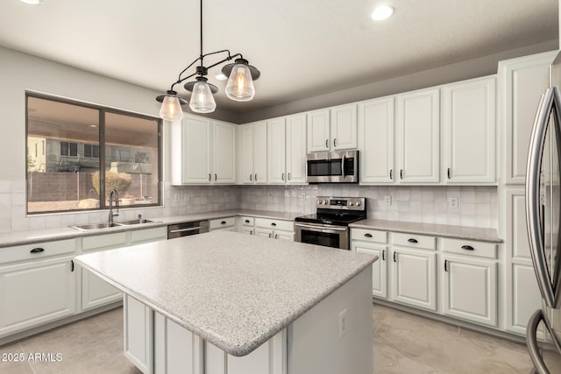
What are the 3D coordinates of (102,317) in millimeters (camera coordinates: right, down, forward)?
(-1861, 1370, 2822)

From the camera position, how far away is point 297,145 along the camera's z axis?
154 inches

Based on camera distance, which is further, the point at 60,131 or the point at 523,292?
the point at 60,131

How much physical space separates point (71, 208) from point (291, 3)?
3.18 meters

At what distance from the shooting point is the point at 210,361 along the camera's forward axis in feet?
4.25

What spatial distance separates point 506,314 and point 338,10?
2860 mm

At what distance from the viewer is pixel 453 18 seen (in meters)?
2.17

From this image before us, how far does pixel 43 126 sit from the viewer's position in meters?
2.94

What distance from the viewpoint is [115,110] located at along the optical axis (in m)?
3.49

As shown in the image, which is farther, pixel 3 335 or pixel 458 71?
pixel 458 71

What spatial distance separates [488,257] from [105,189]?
4.20 metres

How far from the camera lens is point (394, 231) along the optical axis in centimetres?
283

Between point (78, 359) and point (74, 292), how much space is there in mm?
732

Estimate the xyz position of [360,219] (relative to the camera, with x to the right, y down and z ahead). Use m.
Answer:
(1.01, 0.41, 3.40)

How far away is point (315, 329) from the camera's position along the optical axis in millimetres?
1215

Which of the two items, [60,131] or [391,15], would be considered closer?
[391,15]

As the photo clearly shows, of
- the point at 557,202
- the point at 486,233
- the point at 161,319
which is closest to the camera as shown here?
the point at 557,202

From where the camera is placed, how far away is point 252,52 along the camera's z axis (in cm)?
273

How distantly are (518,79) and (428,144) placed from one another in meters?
0.88

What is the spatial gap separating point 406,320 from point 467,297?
0.61 m

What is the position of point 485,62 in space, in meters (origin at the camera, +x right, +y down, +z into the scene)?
(2.15, -1.31, 2.82)

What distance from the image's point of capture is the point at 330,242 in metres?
3.23

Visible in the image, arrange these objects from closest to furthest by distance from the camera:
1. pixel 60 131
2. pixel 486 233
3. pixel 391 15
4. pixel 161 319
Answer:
pixel 161 319
pixel 391 15
pixel 486 233
pixel 60 131
